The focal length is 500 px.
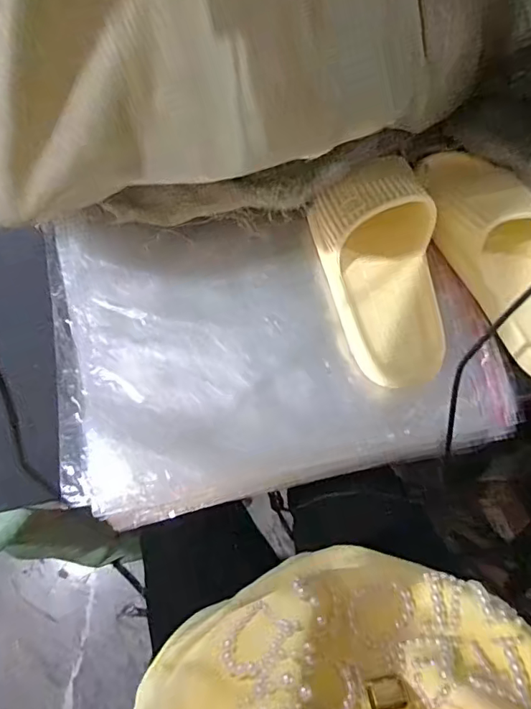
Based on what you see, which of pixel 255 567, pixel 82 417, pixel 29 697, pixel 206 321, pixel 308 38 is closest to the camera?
pixel 308 38

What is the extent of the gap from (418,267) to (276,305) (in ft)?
0.462

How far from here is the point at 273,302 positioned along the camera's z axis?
1.619 ft

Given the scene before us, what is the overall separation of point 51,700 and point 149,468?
1043 mm

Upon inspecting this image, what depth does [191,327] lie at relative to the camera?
1.601 feet

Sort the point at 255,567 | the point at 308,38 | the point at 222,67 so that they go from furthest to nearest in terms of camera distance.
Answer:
the point at 255,567 → the point at 222,67 → the point at 308,38

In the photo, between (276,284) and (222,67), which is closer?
(222,67)

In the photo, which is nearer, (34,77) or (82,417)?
(34,77)

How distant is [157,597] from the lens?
2.202 ft

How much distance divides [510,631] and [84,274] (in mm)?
445

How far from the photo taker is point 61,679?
44.37 inches

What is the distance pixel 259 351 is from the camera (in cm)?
47.7

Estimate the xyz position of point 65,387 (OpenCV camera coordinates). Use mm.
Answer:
(-180, 30, 452)

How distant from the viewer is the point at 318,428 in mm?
467

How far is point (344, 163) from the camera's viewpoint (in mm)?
463

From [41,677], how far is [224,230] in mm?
1141

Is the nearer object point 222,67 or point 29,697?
point 222,67

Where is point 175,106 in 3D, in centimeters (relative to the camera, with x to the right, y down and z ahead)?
(-5.2, -14.3, 29.1)

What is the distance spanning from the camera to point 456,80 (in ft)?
1.380

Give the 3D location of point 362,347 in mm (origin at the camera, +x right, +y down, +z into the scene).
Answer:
(88, -6, 460)

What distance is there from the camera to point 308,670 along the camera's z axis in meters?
0.219

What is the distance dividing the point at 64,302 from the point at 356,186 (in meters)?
0.299

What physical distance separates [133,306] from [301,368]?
17.4 centimetres
